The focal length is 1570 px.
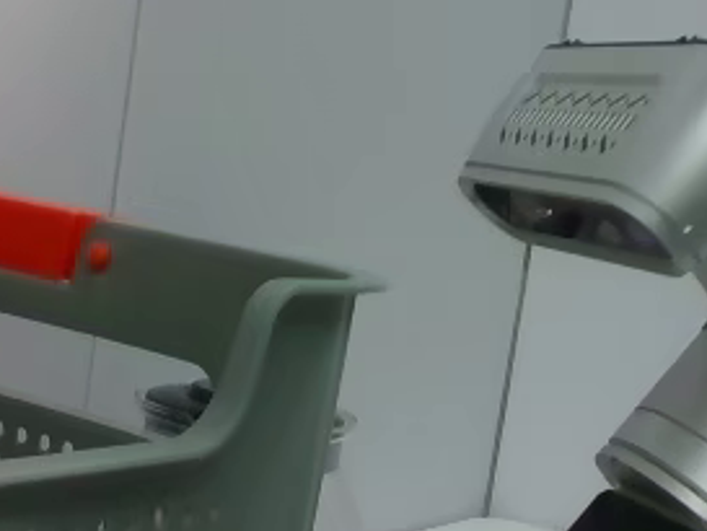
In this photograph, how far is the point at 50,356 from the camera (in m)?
0.679

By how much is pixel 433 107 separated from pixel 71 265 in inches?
17.30

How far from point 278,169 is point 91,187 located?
13.4 cm

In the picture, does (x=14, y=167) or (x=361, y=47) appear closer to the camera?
(x=14, y=167)

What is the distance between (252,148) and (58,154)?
0.132 meters

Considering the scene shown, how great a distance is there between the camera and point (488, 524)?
1006 millimetres

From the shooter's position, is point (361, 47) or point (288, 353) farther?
point (361, 47)

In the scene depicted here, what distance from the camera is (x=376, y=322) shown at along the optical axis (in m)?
0.892

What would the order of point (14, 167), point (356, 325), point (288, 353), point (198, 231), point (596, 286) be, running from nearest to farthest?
point (288, 353) < point (14, 167) < point (198, 231) < point (356, 325) < point (596, 286)

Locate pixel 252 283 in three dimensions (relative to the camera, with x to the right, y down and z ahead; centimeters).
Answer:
(-2.9, 0.5, 45.7)

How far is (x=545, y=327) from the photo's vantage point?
3.364 ft

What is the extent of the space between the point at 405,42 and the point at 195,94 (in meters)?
0.178

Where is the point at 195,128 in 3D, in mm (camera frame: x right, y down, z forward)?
(-74, -64, 736)

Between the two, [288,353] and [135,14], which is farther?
[135,14]

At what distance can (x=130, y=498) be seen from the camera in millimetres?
337

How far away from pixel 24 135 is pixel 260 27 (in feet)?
0.526

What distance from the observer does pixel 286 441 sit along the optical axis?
389mm

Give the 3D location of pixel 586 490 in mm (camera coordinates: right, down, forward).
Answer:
(149, 144, 1006)

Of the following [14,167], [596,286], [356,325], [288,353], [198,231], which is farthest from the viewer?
[596,286]

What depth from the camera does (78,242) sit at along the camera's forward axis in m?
0.500

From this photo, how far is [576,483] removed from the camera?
1009 mm

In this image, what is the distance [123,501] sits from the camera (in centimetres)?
33.6

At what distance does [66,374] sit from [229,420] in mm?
347
